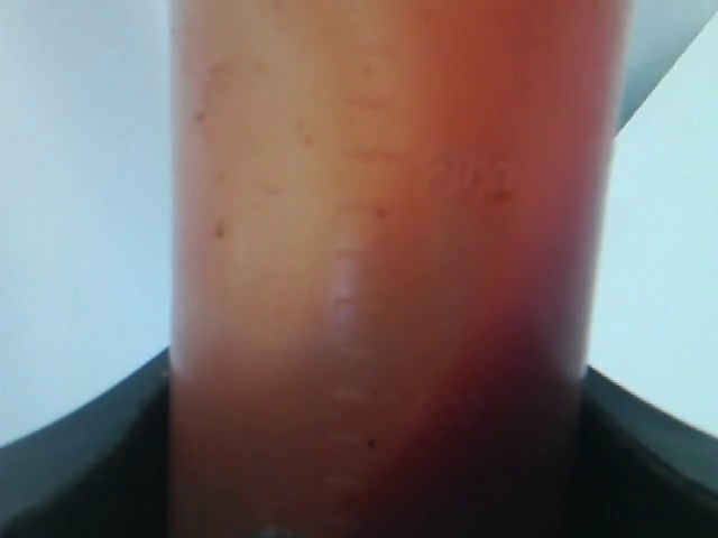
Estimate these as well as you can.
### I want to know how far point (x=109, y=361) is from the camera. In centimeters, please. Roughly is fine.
37 centimeters

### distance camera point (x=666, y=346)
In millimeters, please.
302 millimeters

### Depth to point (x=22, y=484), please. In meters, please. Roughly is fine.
0.07 meters

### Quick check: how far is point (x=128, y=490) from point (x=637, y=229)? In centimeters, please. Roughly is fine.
38 centimeters

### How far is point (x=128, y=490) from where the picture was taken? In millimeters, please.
80 millimeters

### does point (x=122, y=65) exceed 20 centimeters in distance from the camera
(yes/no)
yes

